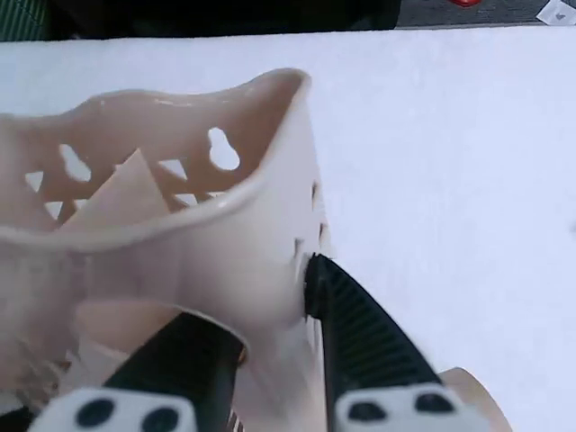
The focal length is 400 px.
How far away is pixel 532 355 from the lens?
250mm

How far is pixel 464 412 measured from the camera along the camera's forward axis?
0.075 meters

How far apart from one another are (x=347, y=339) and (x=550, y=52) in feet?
1.011

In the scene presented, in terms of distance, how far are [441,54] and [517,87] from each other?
6.0cm

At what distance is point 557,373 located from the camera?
24.7 cm

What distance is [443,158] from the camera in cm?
28.6

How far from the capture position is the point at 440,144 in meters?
0.289

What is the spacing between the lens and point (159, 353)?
0.309ft

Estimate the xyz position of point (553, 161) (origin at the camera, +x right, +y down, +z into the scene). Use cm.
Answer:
(17.6, -3.8, 28.0)

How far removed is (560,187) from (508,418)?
15.2 cm

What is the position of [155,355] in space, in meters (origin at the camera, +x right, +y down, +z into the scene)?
(-0.032, 0.032, 0.093)

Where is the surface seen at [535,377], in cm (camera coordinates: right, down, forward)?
(14.5, 9.8, 24.7)

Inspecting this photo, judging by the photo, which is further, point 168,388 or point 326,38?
point 326,38

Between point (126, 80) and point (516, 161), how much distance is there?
0.296 m

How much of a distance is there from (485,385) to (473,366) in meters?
0.012

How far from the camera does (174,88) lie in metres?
0.315

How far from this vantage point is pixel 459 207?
276 millimetres

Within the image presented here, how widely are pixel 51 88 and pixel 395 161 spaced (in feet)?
0.897

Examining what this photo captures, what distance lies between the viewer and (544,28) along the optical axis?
307 mm

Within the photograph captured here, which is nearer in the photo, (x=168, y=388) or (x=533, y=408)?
(x=168, y=388)
